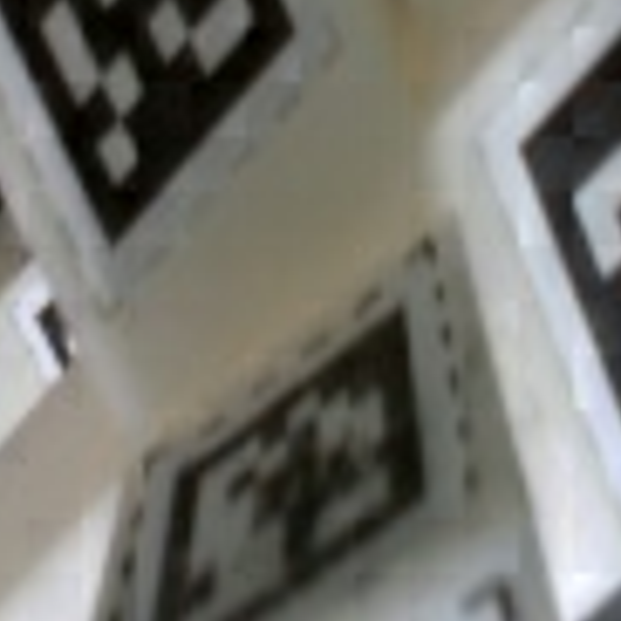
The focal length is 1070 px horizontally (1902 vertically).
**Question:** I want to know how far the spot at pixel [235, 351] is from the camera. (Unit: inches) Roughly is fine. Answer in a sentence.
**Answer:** In this image, the depth of the spot at pixel [235, 351] is roughly 4in.

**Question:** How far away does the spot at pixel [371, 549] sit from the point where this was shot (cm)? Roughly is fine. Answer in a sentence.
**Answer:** Seen from the camera, the spot at pixel [371, 549] lies at a depth of 6cm.

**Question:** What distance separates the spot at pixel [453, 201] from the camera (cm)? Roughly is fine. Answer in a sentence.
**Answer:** The camera sees the spot at pixel [453, 201] at a depth of 9cm.

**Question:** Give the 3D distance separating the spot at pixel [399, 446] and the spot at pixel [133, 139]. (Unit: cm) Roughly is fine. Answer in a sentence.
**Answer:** The segment joining the spot at pixel [399, 446] and the spot at pixel [133, 139] has a length of 3cm.

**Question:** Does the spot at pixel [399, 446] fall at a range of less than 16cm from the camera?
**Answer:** yes

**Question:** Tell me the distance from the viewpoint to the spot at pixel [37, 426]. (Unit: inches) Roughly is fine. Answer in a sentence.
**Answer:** Seen from the camera, the spot at pixel [37, 426] lies at a depth of 5in.

